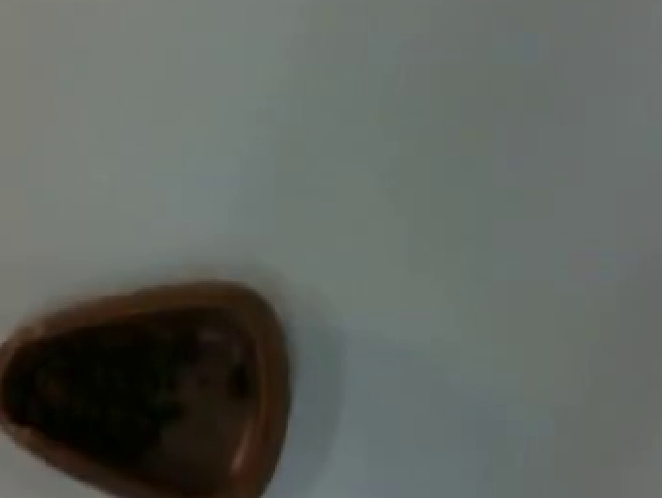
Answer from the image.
how far away is the cup at x=144, y=396 from the camera in this shot
A. 160.9 cm B. 99.4 cm C. 37.9 cm D. 61.4 cm
C
Roughly how far is the surface at x=467, y=359 from the cup at x=144, y=396 in the actual scene?
A. 16.9 cm B. 10.7 cm
B
Compute the depth of the surface at x=511, y=130 in camera coordinates.
A. 6.6 cm B. 22.1 cm C. 12.0 cm D. 40.5 cm
D
How far off is the surface at x=148, y=28 from whoever took this picture?
A. 66.1 cm B. 106.3 cm C. 170.9 cm D. 41.1 cm
D
